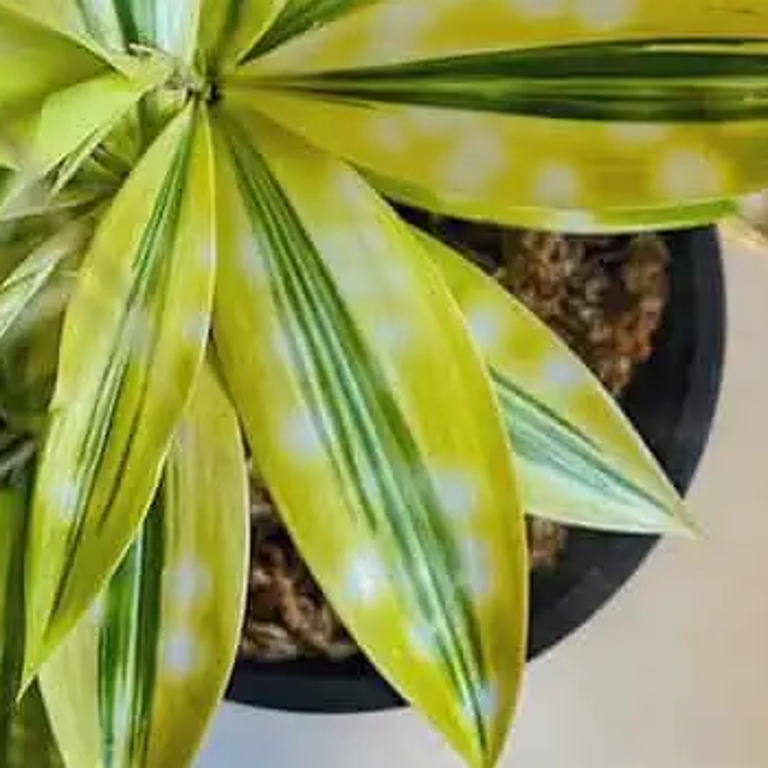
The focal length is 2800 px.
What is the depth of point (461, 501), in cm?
46.8
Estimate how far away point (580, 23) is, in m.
0.466
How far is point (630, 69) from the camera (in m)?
0.463
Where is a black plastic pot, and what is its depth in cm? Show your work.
Pixel: (580, 558)
Edge pixels: (288, 712), (723, 341)
Size in pixels = sqrt((723 - 288)^2 + (712 - 341)^2) = 572 px
True size: about 12.5 cm
Distance = focal length * true size / size in pixels = 2800 * 12.5 / 572 = 61.2 cm
